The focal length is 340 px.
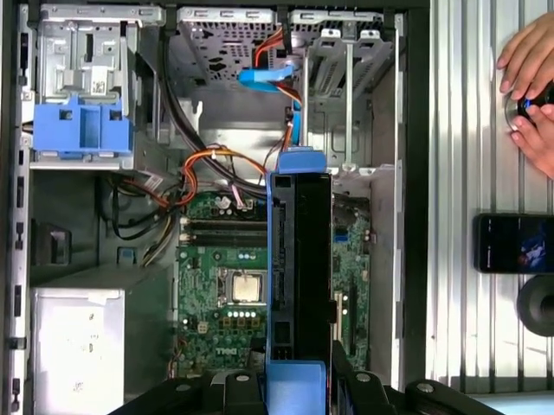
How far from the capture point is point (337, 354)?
0.13 metres

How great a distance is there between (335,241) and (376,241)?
0.05m

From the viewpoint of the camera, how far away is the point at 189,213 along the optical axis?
43.7cm

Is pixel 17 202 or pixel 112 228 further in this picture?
pixel 112 228

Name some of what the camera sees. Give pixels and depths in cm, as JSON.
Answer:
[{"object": "disk", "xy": [299, 259], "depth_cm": 12.8}, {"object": "phone", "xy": [514, 243], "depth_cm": 44.6}, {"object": "motherboard", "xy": [225, 284], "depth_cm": 43.2}, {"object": "metal drive cage", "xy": [347, 95], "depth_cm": 30.4}]

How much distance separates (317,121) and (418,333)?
287 millimetres

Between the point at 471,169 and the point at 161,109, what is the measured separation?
1.320 ft

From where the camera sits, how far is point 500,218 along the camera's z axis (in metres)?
0.45

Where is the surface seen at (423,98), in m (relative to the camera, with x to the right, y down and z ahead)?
(0.123, -0.095, 0.285)

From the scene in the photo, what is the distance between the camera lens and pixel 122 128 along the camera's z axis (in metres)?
0.28

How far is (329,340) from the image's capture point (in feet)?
0.42

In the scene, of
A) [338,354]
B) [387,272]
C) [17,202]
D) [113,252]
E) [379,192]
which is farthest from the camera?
[113,252]

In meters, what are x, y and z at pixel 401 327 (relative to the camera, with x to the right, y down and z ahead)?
(0.105, 0.098, 0.289)

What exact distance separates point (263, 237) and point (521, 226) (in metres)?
0.34

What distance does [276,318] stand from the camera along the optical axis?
129 mm

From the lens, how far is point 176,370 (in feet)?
1.43

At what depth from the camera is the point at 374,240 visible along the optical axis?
422 millimetres
